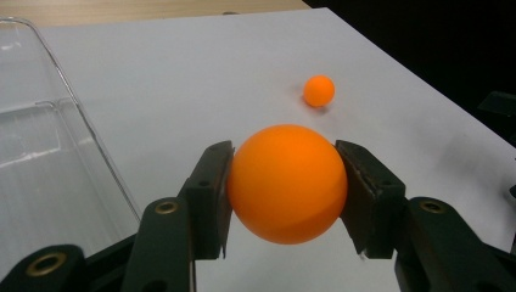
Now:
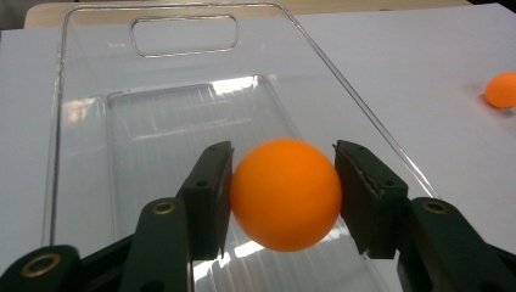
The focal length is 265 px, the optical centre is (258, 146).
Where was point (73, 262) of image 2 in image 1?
on the gripper
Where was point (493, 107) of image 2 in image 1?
[311, 106]
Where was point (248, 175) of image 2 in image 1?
moved
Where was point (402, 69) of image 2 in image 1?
[231, 77]
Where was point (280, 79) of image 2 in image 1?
[82, 103]
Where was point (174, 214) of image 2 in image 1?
on the gripper
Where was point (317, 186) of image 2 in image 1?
moved
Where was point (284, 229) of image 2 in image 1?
moved
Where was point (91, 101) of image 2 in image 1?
out of view
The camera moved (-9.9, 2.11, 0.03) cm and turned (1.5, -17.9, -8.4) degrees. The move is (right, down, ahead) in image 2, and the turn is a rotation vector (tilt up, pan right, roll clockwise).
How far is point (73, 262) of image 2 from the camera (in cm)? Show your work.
Same point in image 1: it moves with the camera, so can't triangulate
Depth ≈ 5.4 cm
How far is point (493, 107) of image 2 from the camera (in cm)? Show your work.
Same point in image 1: (311, 106)
Lens distortion: small
With the camera's turn undone = (311, 106) rotated by (-1.5, 17.9, 8.4) degrees = (411, 124)
Disparity in x = 411 - 493 = -82 px
Pixels from centre = 411 - 258 = 153 px
Depth = (focal length * move right - pixels from centre * move ahead) / disparity = (265 * (-9.9) - 153 * 0.03) / (-82) = (-2623.5 - 4.59) / (-82) = -2628.09 / (-82) = 32.0 cm
